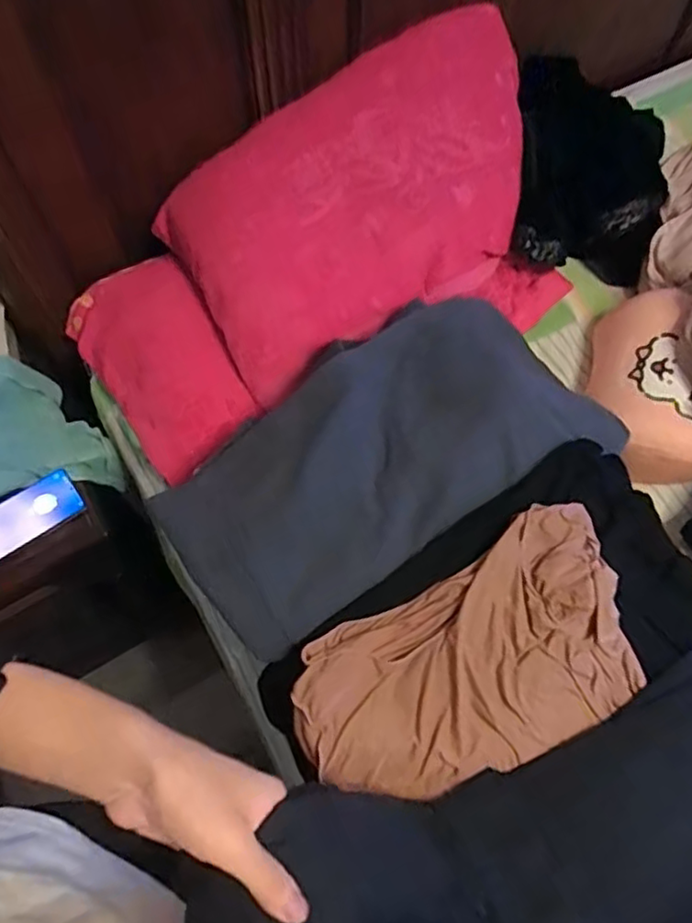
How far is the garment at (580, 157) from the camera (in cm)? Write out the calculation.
Opposite edges: (563, 56), (563, 266)
Physical size ≈ 33.2 cm
Size in pixels = 266 - 56 = 210 px
Focal length ≈ 630 px
Distance from the camera = focal length · physical size / size in pixels = 630 · 33.2 / 210 = 99.6 cm
